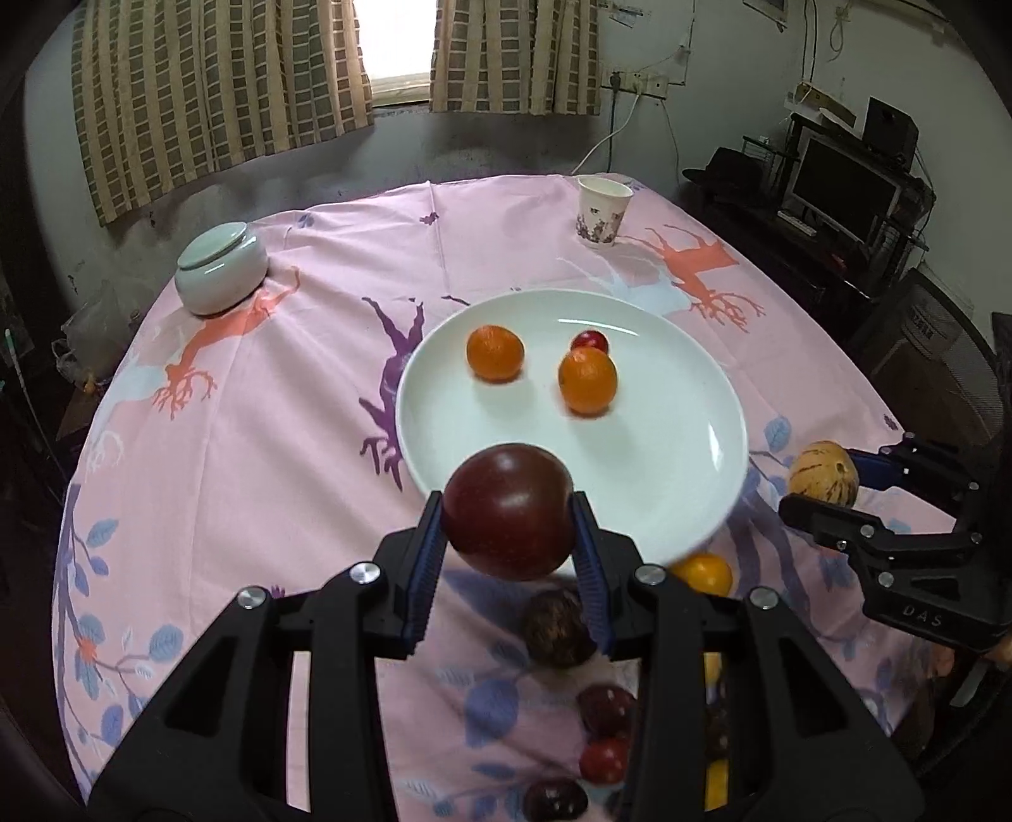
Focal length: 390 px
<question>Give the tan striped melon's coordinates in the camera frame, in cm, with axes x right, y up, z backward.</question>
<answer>(14.3, -3.2, -12.9)</answer>
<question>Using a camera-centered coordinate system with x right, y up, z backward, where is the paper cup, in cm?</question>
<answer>(11.9, 23.4, -43.0)</answer>
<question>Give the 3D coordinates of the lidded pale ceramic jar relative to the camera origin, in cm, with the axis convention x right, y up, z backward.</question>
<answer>(-34.3, 15.8, -35.4)</answer>
